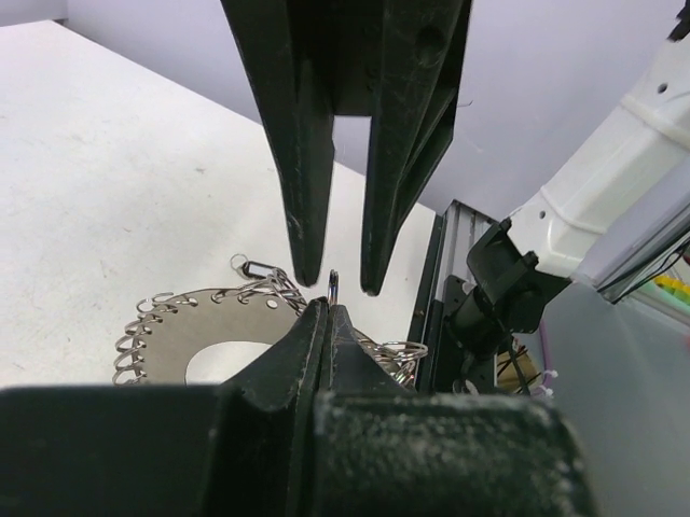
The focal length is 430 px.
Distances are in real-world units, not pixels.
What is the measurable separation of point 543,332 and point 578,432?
140 millimetres

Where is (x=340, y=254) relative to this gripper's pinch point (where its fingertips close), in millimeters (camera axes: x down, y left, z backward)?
(-28, -2, -371)

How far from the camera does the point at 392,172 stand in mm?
127

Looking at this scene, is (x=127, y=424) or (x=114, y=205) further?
(x=114, y=205)

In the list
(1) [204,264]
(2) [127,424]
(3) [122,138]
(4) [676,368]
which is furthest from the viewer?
(4) [676,368]

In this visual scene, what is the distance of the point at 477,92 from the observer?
613mm

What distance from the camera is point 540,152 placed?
0.64 m

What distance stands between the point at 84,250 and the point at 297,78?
0.36 m

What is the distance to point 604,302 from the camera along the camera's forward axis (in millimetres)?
675

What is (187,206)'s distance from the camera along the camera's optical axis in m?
0.48

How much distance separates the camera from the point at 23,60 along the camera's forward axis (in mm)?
572

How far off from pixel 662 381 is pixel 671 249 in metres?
0.20

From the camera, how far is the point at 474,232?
68.7 cm

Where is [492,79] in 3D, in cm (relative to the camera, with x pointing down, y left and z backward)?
(-26.2, -21.2, -59.7)

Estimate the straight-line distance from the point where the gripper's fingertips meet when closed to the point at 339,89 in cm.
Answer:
8.6

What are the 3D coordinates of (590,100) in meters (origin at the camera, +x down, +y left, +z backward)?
(-0.224, -0.341, -0.578)

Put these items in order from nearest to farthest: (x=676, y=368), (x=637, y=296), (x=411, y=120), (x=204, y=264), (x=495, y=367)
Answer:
(x=411, y=120), (x=204, y=264), (x=495, y=367), (x=676, y=368), (x=637, y=296)

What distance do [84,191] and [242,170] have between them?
193 millimetres

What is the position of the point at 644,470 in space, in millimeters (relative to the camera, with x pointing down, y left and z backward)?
(223, -325, -452)

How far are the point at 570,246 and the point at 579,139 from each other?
0.34 metres

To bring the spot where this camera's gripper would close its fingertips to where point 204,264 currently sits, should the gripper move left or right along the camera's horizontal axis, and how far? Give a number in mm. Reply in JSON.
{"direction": "left", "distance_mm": 137}

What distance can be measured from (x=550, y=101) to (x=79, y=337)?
24.96 inches

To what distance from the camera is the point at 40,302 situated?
13.51 inches

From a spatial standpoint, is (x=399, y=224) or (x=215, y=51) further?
(x=215, y=51)

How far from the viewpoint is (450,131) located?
168 mm

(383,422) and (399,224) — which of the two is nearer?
(383,422)

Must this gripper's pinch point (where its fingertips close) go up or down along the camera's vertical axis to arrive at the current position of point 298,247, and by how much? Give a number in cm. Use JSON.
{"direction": "up", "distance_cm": 2.3}
